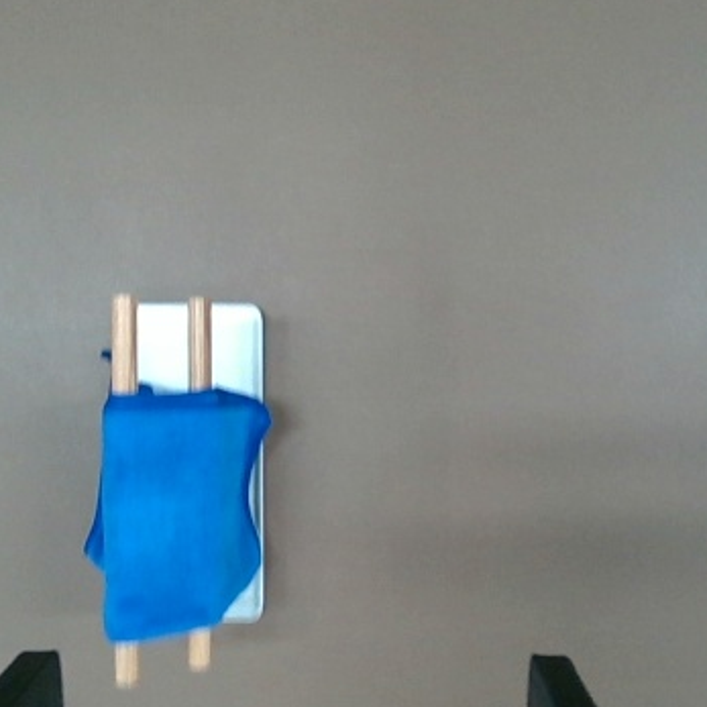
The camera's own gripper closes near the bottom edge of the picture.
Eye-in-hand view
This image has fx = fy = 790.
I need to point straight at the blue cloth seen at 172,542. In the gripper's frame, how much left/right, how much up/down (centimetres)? left: 9.9; down: 5.4
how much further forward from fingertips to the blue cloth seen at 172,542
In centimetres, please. 32.9
